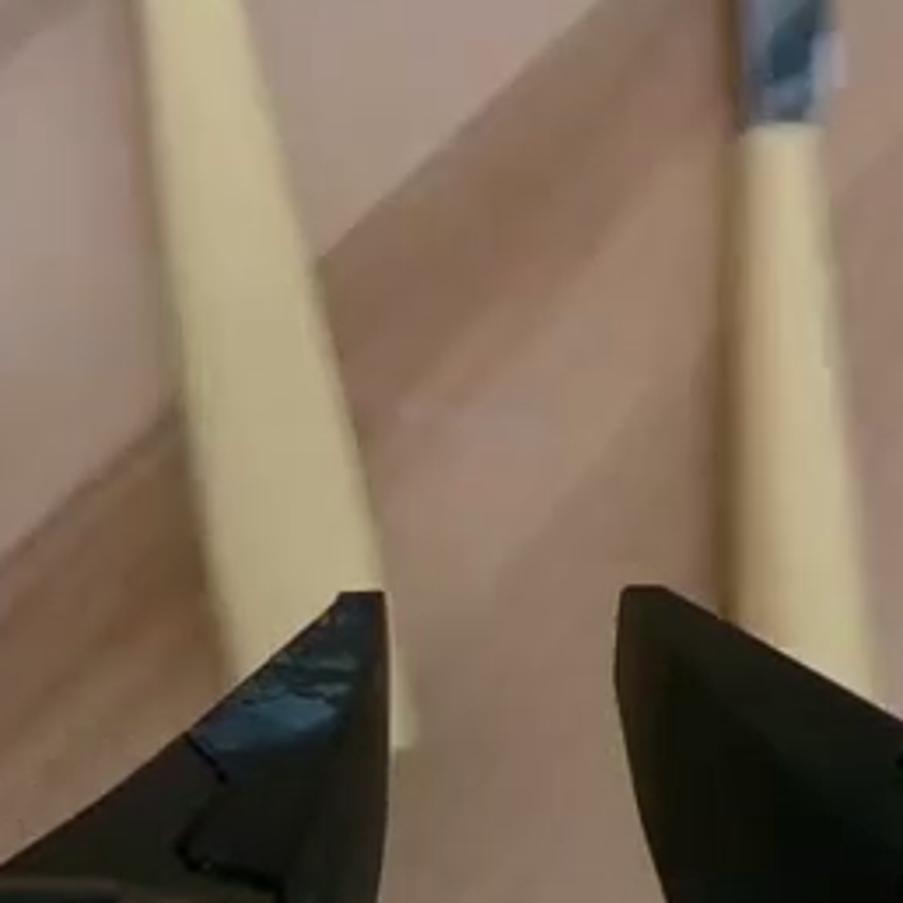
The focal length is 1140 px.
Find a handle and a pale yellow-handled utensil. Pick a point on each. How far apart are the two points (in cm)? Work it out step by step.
Handle: at (796, 512), depth ~ 16.3 cm
Pale yellow-handled utensil: at (796, 600), depth ~ 16.1 cm
Offset across the image ~ 1.2 cm
Depth offset = 16.3 - 16.1 = 0.2 cm
Distance = sqrt(offset across the image**2 + depth offset**2) = sqrt(1.2**2 + 0.2**2) = 1.2 cm
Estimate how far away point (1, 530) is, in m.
0.136
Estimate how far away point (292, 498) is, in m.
0.142
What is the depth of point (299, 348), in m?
0.143
